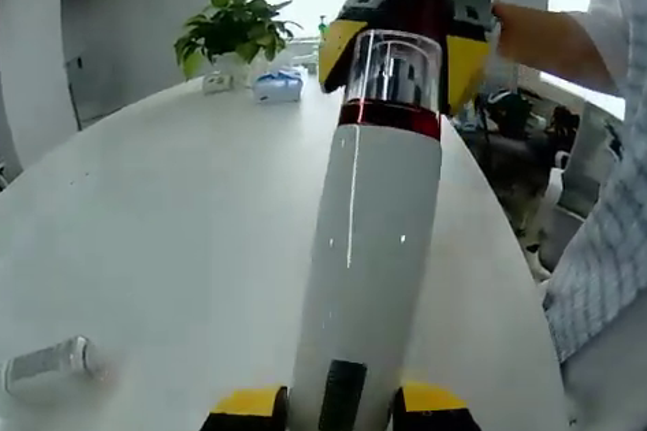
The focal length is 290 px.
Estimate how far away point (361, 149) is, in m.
0.086
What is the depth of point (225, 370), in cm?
13.5
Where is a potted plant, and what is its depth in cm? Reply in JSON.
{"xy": [234, 32], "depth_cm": 64.1}
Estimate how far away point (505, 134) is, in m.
1.290
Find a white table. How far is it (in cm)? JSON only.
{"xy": [155, 222], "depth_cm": 23.2}
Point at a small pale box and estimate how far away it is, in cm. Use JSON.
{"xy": [278, 82], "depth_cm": 53.7}
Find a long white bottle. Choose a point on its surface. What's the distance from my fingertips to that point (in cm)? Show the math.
Where the fingertips would meet: pixel (326, 362), depth: about 12.4 cm
Long white bottle: pixel (365, 251), depth: about 8.4 cm
Forward = object depth - fingertip depth = 8.4 - 12.4 = -4.0 cm
Right of the fingertips: about 1.3 cm
Down from the fingertips: about -5.1 cm
Straight-line distance = sqrt(forward^2 + right^2 + down^2) = sqrt((-4.0)^2 + 1.3^2 + (-5.1)^2) = 6.6 cm
